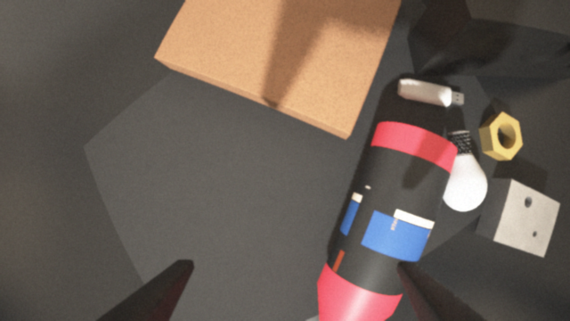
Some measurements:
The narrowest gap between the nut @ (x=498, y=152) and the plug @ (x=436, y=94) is 25 mm.
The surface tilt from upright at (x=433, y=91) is 90 deg.
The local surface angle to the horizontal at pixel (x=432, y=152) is 5 deg.
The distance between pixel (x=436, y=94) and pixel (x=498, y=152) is 65 mm.
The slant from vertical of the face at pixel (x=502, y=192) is 0 deg.
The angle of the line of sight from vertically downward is 7 deg.
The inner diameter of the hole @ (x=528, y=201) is 9 mm.
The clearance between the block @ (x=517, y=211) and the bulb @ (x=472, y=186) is 18 mm.
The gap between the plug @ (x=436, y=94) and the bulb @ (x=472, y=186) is 21 mm.
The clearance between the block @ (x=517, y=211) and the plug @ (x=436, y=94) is 64 mm.
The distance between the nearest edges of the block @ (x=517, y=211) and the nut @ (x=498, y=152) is 16 mm.
